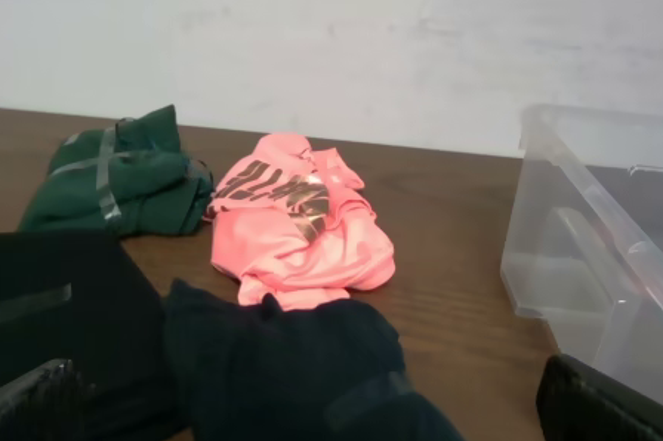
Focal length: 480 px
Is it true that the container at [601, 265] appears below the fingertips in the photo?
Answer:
no
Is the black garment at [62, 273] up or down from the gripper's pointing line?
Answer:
down
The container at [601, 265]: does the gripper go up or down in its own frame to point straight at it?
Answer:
down
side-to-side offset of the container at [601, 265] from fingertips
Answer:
153 mm to the right
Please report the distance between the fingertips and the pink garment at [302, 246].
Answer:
248 mm
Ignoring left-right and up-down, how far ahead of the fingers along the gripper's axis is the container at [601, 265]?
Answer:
136 mm
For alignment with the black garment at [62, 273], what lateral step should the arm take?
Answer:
150 mm to the left
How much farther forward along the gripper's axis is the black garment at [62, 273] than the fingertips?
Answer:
183 mm
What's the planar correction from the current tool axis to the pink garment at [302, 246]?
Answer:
1 mm to the right; 101 mm down
